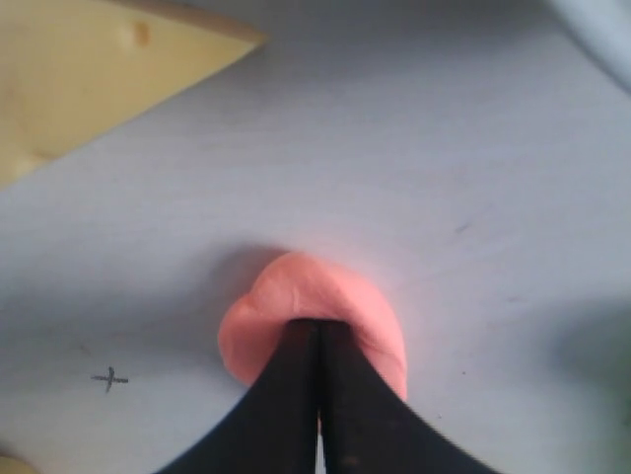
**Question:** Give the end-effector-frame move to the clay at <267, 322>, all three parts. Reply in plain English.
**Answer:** 1.3 centimetres to the left, 0.9 centimetres up and 0.1 centimetres forward to reach the clay at <267, 322>.

